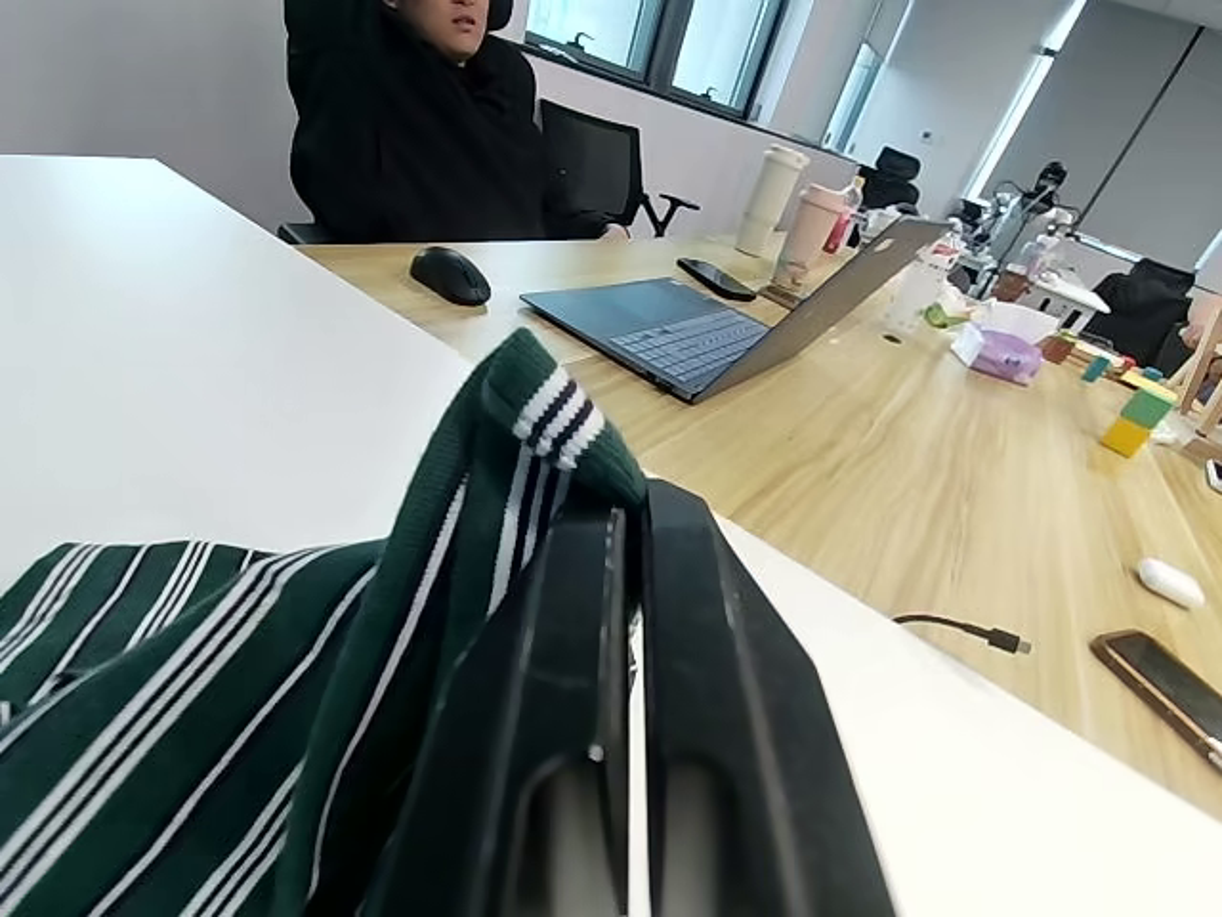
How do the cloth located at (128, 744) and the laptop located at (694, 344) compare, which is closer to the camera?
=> The cloth
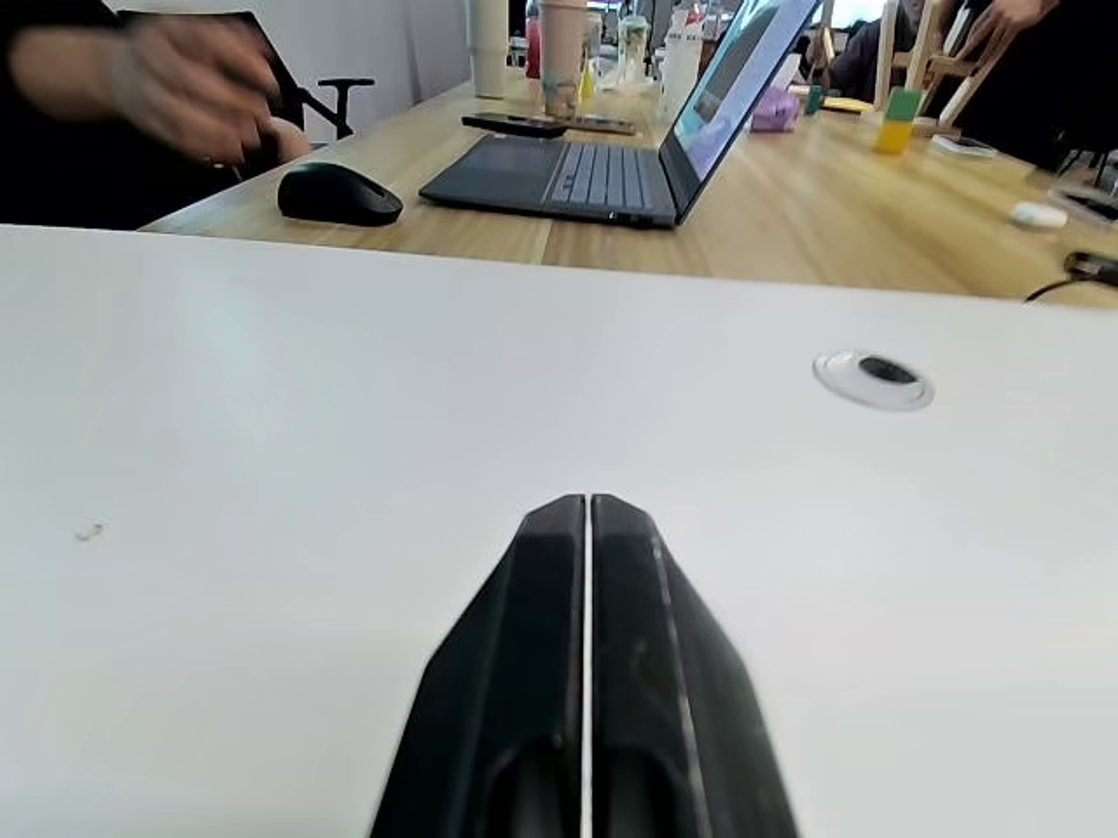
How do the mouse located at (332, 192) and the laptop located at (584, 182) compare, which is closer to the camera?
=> The mouse
